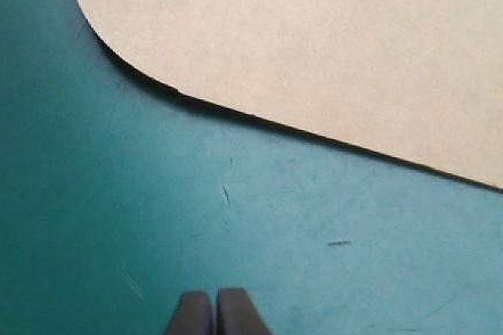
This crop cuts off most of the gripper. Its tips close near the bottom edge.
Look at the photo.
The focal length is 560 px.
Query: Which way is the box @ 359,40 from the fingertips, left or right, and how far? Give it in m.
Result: Right: 0.07 meters.
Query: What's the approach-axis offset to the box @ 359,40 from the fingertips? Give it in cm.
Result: 16 centimeters.
